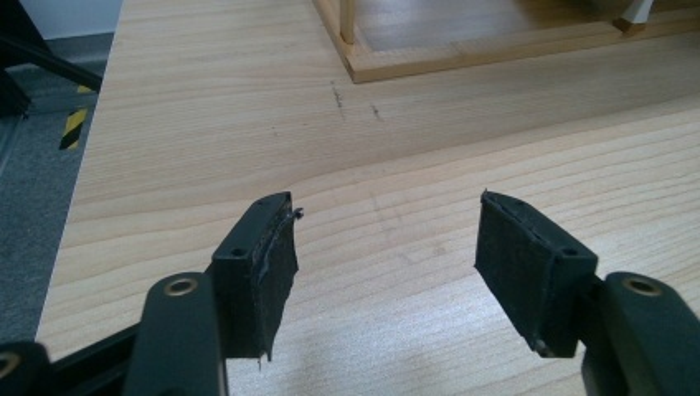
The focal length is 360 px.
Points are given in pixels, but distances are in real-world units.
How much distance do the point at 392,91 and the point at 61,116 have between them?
132.5cm

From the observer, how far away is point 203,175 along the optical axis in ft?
0.624

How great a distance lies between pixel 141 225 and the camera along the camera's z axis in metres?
0.170

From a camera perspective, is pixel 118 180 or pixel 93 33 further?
pixel 93 33

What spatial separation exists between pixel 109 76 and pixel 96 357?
9.74 inches

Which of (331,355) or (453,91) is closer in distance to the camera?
(331,355)

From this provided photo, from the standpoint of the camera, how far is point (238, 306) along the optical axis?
7.2 centimetres

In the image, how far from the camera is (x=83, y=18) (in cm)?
122.1

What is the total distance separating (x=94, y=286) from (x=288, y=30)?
226mm

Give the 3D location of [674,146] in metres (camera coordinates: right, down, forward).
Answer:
(0.191, -0.031, 0.209)

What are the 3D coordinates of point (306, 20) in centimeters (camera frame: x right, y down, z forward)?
(-3.7, -14.8, 29.6)

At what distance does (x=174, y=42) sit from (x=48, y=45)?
136.9 centimetres

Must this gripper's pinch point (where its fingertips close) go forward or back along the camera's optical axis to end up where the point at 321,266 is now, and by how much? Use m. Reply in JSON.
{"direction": "forward", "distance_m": 0.044}

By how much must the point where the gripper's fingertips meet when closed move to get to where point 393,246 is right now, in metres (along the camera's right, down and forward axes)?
(0.010, 0.015, 0.051)

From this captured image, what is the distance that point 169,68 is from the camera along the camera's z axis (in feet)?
0.828

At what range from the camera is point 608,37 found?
0.910 ft

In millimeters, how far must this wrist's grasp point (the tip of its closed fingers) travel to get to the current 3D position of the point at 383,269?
50

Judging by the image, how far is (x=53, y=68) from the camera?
1.068 m

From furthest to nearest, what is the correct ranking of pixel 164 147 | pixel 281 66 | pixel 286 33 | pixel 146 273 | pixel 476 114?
pixel 286 33 > pixel 281 66 > pixel 476 114 > pixel 164 147 > pixel 146 273

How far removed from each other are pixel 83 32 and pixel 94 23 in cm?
5.3

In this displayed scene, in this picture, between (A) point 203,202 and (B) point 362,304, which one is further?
(A) point 203,202

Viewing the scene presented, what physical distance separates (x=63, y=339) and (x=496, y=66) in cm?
28.9

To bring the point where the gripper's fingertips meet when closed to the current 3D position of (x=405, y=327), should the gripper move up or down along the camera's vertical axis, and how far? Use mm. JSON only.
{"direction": "down", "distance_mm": 44}

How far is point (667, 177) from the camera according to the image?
0.193 m

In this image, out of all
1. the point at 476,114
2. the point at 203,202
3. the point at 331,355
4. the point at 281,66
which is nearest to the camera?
the point at 331,355

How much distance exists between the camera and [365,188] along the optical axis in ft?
0.608

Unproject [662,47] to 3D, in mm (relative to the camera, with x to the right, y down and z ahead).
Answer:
(246, -119, 281)
